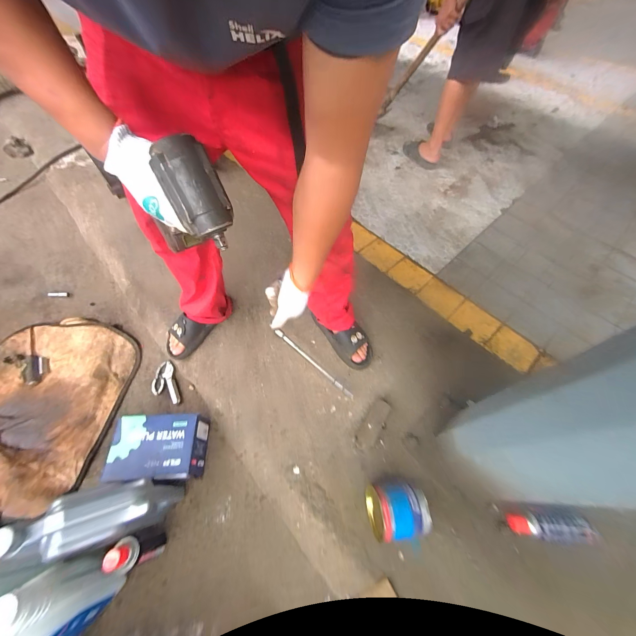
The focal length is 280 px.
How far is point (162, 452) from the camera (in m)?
0.72
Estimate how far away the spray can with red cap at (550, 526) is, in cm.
68.5
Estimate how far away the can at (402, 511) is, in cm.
67.7
